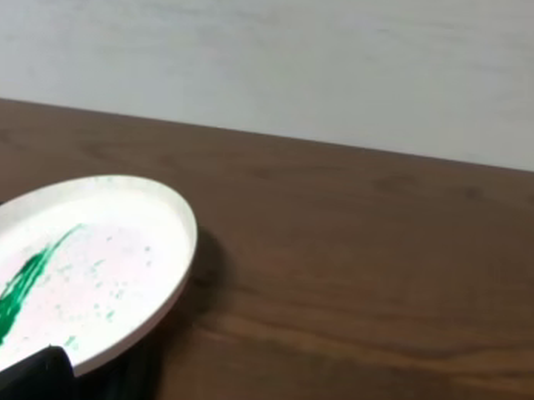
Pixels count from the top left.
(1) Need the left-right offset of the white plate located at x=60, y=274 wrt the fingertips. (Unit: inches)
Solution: 6.7 in to the left
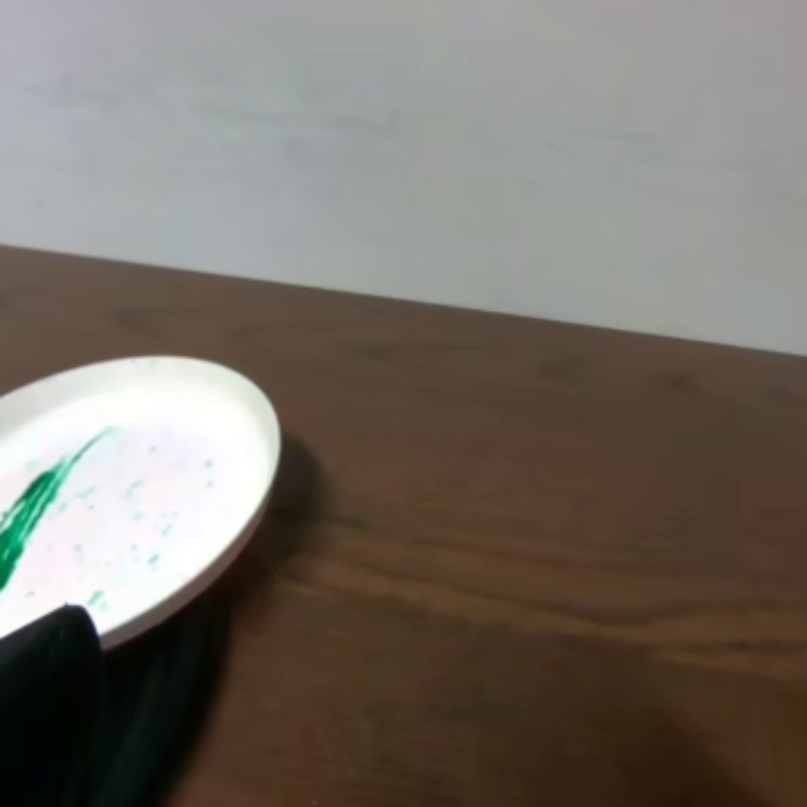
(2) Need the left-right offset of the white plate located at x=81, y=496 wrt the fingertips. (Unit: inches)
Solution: 6.7 in to the left
